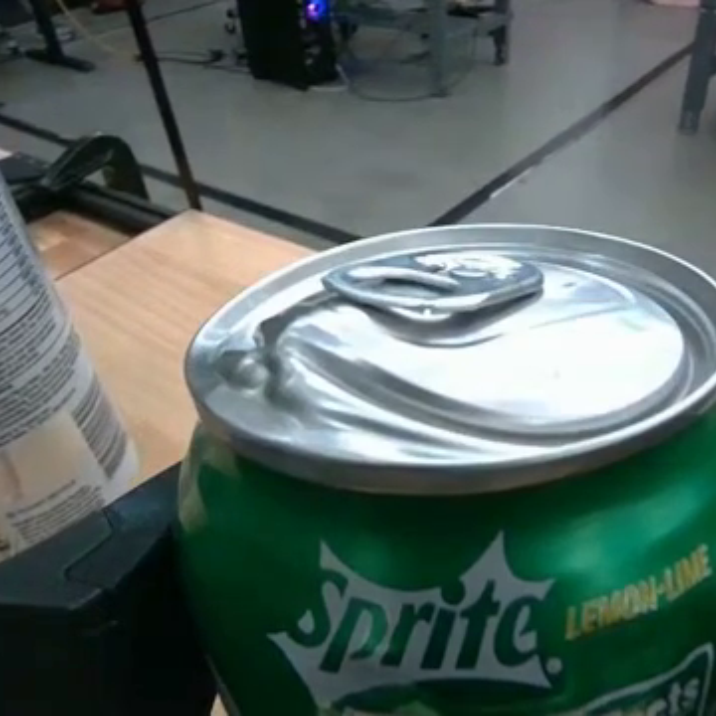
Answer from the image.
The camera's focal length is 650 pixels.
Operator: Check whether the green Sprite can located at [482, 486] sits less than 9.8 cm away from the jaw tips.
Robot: yes
